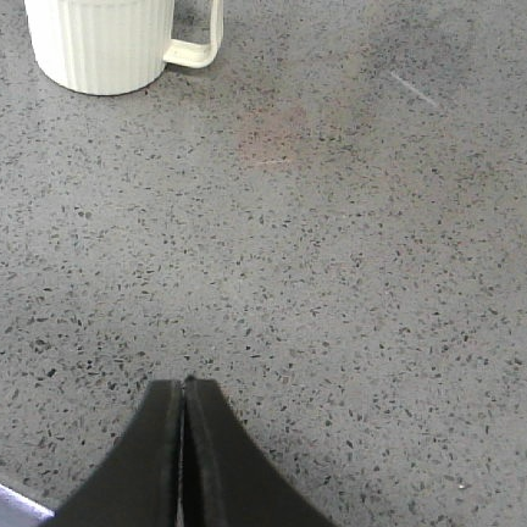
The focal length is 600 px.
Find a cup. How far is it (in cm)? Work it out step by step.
Pixel: (101, 48)
Endpoints: (33, 47), (218, 47)
Apparent span = 218 - 33 = 185 px
True span ≈ 9.8 cm
Depth = focal length * true span / apparent span = 600 * 9.8 / 185 = 31.8 cm
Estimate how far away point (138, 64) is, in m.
0.314
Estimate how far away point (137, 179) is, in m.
0.293
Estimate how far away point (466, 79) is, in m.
0.358
